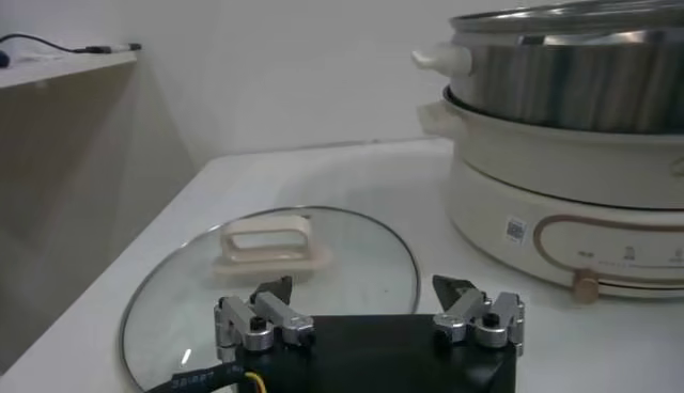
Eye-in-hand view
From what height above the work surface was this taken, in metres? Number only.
0.236
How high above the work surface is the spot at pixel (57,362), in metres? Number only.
0.000
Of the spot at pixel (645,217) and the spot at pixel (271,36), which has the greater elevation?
spot at pixel (271,36)
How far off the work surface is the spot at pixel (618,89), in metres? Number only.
0.174
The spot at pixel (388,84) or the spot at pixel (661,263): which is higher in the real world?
spot at pixel (388,84)
